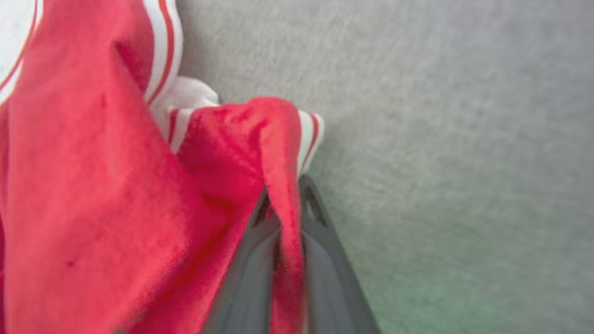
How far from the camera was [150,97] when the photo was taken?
12.6 centimetres

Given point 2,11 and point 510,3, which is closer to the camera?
point 510,3

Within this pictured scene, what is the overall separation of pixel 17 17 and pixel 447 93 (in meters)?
0.27

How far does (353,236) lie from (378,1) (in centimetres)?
10.0

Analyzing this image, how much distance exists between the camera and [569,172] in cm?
9.6

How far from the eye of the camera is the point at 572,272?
91 mm

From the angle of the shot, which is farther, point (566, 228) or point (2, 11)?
point (2, 11)

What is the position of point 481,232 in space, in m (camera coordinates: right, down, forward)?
(0.063, 0.022, 0.099)

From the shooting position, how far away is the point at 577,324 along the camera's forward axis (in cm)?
8.8

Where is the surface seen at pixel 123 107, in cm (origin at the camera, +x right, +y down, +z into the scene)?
(-6.6, -2.3, 10.5)

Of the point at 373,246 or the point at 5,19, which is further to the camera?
the point at 5,19

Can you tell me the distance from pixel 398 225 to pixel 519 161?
0.154ft

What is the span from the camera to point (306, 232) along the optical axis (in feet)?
0.26

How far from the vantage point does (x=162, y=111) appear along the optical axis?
0.424ft

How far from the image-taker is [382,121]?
113 mm

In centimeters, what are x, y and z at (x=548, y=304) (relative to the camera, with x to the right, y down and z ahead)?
(8.1, 4.4, 9.1)

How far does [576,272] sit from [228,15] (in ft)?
0.56

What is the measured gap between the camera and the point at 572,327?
0.290ft

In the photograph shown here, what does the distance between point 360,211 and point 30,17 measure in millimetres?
236

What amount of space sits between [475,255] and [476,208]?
0.02 meters

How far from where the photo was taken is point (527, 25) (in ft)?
0.35
